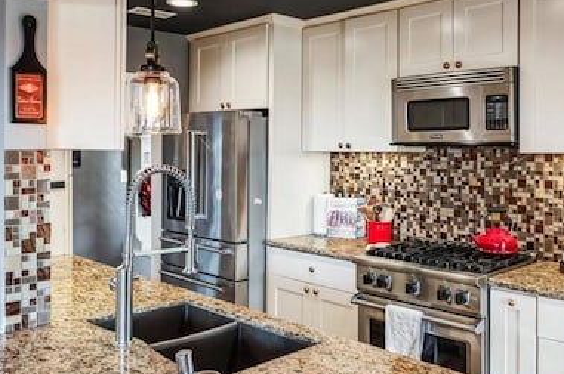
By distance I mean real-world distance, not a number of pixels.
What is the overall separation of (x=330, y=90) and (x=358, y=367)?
248 centimetres

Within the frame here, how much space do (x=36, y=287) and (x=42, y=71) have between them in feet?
2.30

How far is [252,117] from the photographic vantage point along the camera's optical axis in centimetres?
375

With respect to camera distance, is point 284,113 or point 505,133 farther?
point 284,113

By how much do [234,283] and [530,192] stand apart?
1.84 metres

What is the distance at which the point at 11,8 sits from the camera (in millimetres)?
1845

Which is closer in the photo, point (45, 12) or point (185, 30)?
point (45, 12)

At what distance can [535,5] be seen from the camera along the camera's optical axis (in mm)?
2794

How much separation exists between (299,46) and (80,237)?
1.93m

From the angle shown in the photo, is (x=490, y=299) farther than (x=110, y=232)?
No

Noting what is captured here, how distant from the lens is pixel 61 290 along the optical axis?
8.03 feet

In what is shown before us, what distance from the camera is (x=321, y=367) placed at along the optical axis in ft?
5.17

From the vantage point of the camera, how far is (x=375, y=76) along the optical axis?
353 centimetres

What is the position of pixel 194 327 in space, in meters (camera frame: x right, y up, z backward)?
(-0.33, -0.53, -2.27)

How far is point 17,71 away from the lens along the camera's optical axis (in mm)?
1838

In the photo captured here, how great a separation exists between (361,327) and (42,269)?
1793mm

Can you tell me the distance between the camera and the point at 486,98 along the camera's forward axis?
2.95 metres

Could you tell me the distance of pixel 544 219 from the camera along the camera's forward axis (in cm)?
310

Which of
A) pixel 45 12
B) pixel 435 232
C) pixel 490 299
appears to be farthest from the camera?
pixel 435 232

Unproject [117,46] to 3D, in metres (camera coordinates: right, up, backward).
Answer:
(-0.57, 0.49, -2.05)

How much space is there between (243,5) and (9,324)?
89.5 inches

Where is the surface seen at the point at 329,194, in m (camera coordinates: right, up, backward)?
(0.33, -0.05, -4.09)

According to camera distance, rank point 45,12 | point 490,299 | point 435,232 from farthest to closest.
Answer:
point 435,232
point 490,299
point 45,12
